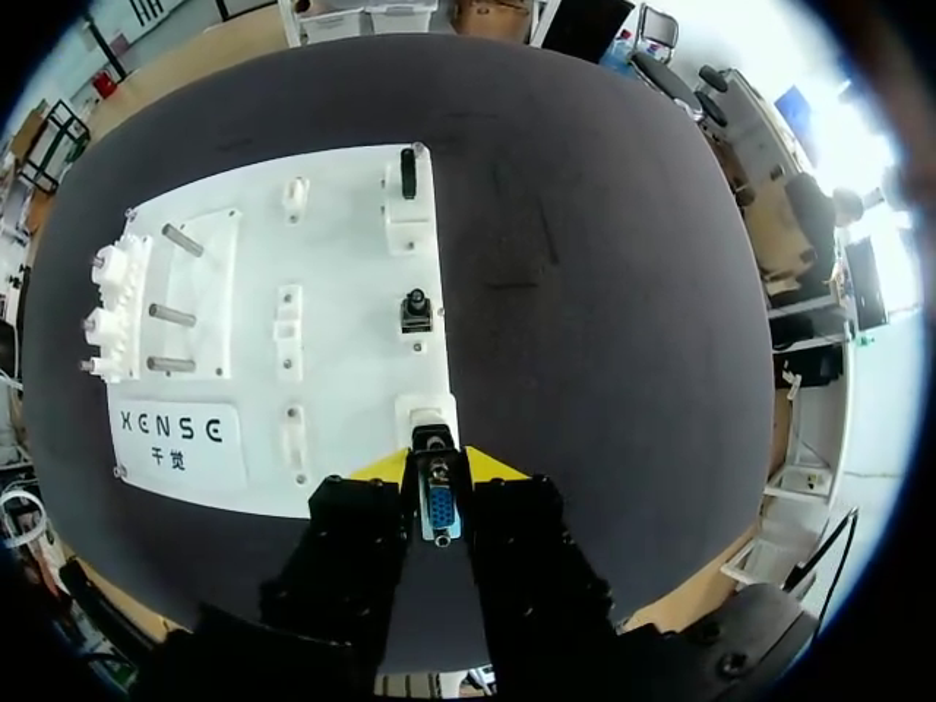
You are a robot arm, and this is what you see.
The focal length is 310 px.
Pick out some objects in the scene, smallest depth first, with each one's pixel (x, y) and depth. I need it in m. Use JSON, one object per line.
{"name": "black connector", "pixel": [408, 173], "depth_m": 0.145}
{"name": "black connector", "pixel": [416, 309], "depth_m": 0.160}

